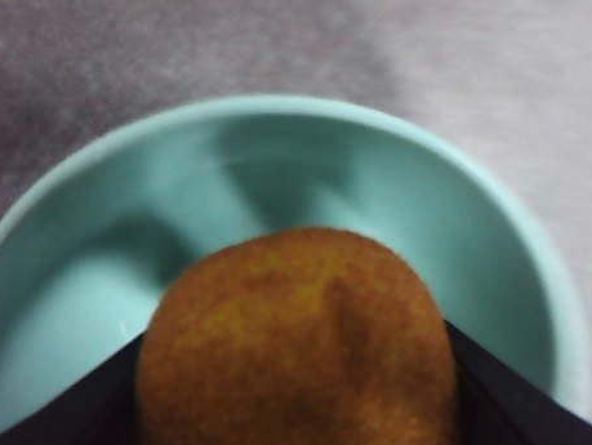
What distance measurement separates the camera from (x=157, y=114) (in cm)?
15.5

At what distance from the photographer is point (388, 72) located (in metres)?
0.158

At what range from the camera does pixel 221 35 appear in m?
0.150

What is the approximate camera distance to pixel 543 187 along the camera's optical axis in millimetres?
173

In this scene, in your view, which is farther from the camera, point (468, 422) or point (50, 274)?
point (50, 274)

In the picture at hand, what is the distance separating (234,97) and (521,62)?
0.264ft

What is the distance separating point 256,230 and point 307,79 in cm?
4.3

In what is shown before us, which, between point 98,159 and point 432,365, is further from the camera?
point 98,159

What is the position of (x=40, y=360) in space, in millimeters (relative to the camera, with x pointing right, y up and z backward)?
(-60, -33, -141)

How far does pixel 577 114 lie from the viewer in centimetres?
16.8

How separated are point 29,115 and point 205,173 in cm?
4.9

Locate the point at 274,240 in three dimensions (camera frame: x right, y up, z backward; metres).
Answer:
(-0.004, -0.003, -0.096)

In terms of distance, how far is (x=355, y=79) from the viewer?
157 millimetres

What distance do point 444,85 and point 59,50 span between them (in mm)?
102

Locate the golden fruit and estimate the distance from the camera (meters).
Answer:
(298, 365), 0.079 meters

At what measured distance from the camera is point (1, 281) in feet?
0.437

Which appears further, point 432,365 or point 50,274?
point 50,274

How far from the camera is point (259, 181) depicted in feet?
0.496
